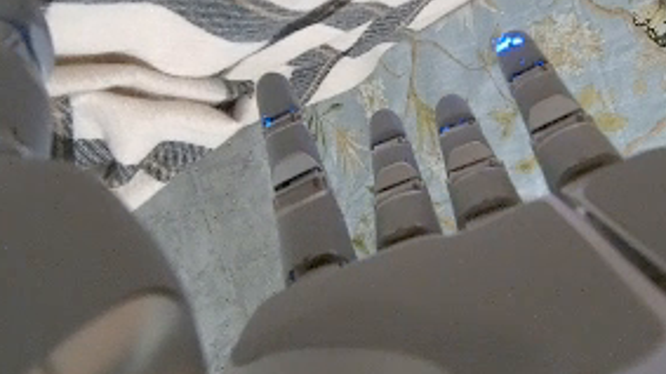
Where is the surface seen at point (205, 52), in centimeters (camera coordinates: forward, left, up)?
(28.5, 6.9, 6.9)

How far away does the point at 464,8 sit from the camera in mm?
689

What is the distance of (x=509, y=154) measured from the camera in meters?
0.709

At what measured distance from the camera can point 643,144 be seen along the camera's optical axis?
0.577 metres

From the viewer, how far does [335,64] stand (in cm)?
53.3

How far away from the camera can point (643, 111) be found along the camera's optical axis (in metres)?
0.565

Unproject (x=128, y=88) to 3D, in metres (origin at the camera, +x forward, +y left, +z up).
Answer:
(0.310, 0.120, 0.055)

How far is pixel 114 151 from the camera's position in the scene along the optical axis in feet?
1.183

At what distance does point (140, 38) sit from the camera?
26.8cm

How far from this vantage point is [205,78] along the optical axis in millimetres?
330

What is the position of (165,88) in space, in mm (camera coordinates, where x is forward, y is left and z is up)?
(312, 99, 55)

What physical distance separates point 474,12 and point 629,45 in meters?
0.200

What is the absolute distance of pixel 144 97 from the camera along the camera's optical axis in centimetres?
31.7
